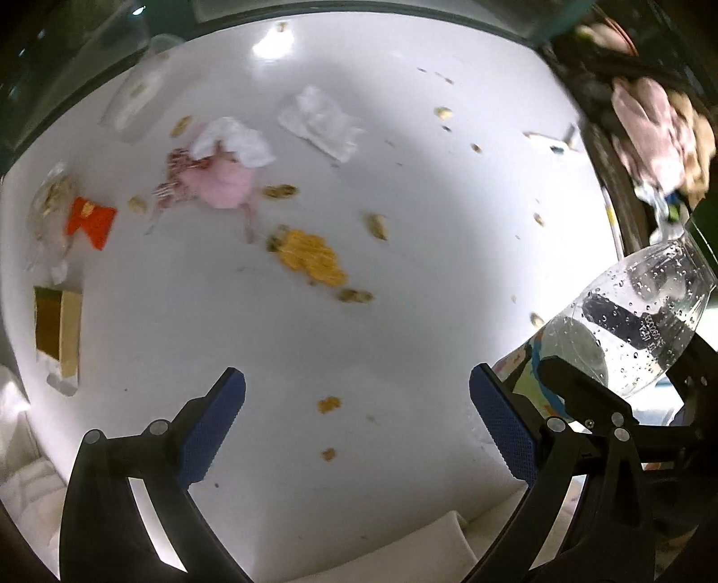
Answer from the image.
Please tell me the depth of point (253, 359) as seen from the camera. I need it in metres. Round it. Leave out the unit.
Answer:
0.22
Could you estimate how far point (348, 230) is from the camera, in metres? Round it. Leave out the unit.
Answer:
0.24
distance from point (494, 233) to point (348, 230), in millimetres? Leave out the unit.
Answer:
163
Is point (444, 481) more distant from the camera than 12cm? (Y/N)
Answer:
Y.
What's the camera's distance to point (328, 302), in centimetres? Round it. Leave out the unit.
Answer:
23
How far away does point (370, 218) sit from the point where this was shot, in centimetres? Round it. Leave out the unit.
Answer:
25
